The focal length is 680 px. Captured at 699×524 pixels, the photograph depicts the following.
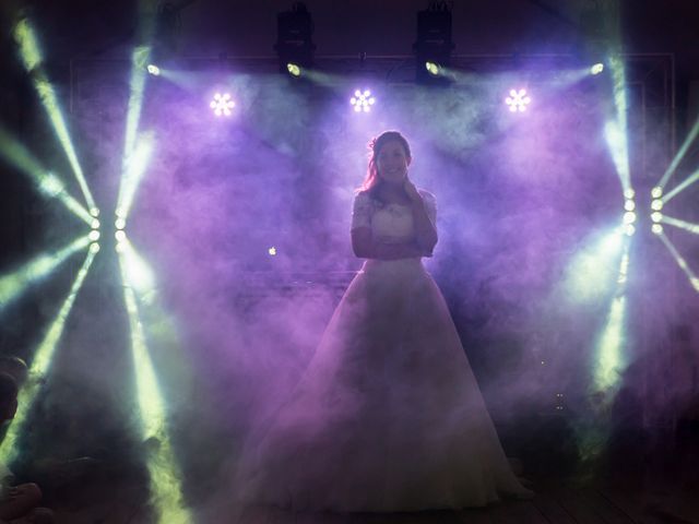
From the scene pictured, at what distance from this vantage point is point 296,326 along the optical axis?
5184 mm

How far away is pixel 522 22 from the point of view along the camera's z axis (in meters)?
5.72

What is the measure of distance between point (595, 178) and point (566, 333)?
126cm

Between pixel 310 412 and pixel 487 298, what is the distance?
2.58 metres

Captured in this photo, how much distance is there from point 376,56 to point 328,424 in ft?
10.8

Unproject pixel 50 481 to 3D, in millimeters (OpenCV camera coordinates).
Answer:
(-1605, 1182, 3643)

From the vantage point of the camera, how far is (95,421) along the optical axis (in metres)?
4.64

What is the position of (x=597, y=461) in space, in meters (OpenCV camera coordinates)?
(1.50, 1.20, 4.09)

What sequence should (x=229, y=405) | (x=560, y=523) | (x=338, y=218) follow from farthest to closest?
(x=338, y=218) > (x=229, y=405) > (x=560, y=523)

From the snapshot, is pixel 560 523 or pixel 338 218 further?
pixel 338 218

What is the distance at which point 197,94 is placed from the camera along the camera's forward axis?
540cm

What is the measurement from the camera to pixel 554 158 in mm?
5496

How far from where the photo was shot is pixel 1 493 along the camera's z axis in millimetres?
2957

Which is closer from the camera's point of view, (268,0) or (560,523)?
(560,523)

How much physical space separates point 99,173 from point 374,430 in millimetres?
3313

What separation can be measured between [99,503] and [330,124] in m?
3.42

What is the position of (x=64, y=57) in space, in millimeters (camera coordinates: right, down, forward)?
(-2236, -1609, 5328)

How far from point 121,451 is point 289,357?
136 cm

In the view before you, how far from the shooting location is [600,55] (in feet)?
16.6

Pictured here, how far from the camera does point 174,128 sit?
548cm

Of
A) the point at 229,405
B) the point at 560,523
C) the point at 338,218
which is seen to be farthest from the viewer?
the point at 338,218

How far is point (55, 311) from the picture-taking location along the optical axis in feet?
17.0
